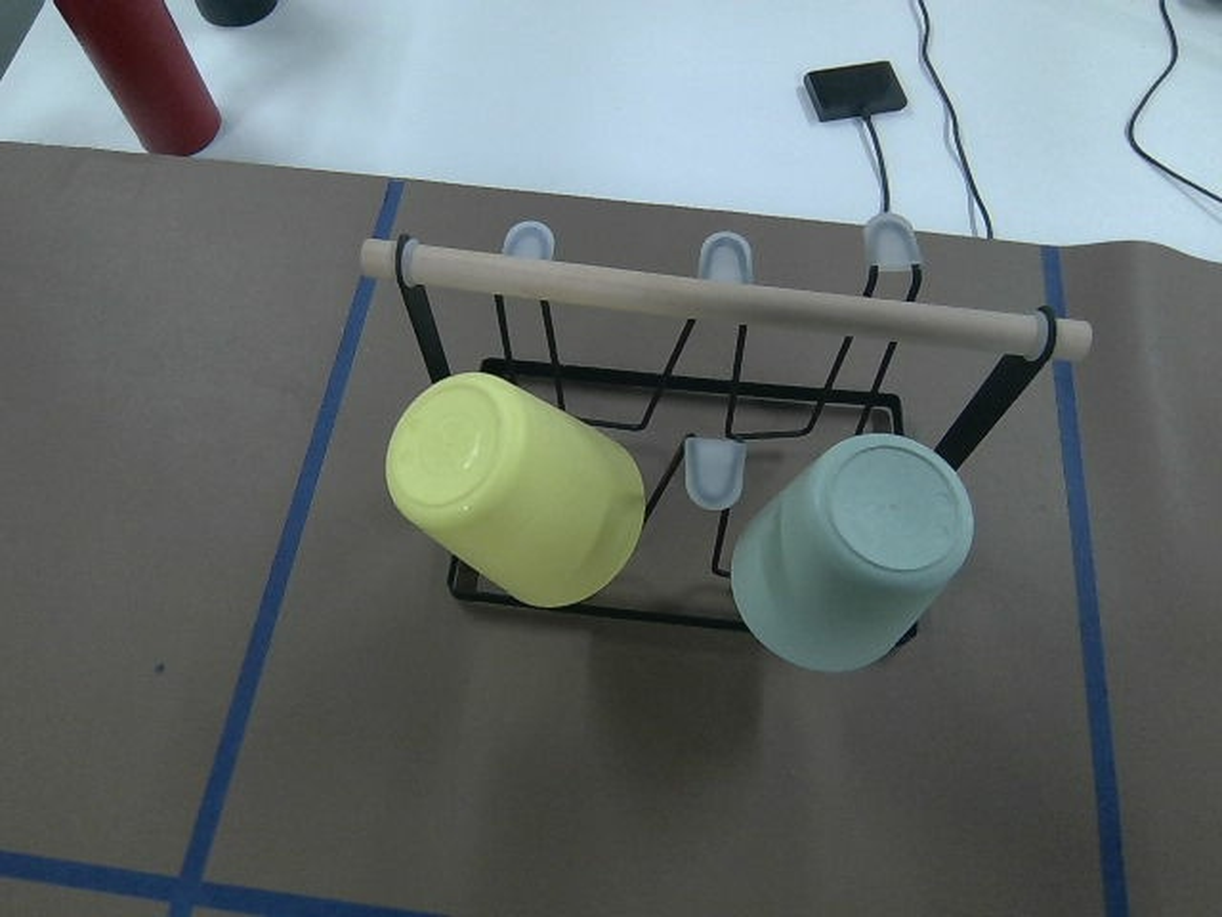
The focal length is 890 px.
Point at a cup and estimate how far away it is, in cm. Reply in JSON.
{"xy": [527, 495], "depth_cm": 29.8}
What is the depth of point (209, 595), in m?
0.440
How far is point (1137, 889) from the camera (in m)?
0.388
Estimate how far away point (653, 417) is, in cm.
48.3
